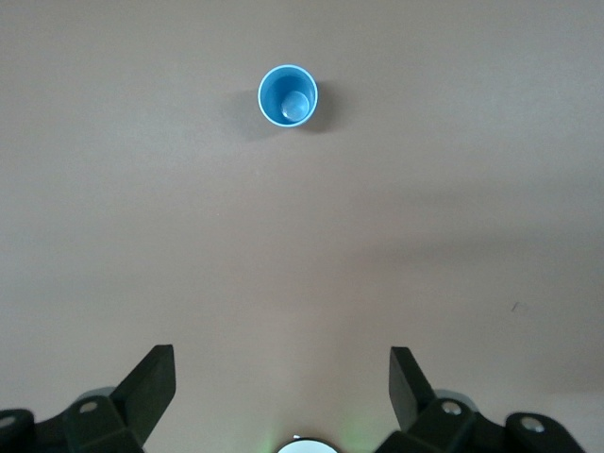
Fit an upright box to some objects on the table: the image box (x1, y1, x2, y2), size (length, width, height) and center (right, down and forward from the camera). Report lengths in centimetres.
- blue plastic cup: [258, 64, 318, 127]; [8.2, 7.1, 8.5]; [-1.8, -18.7, 53.5] cm

